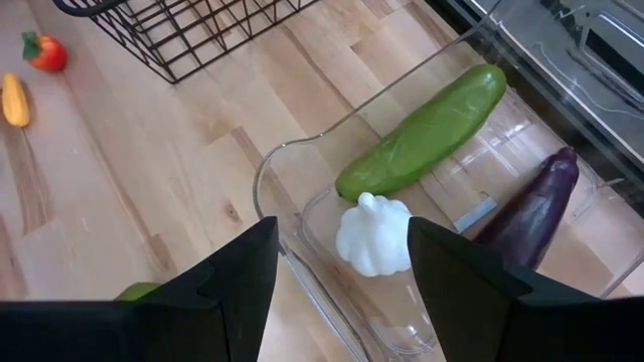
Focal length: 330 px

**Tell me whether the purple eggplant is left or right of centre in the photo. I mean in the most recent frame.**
Right.

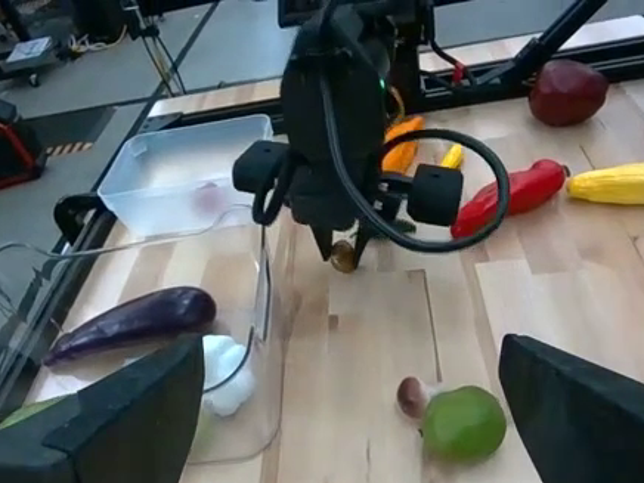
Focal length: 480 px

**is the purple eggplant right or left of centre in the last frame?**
Left.

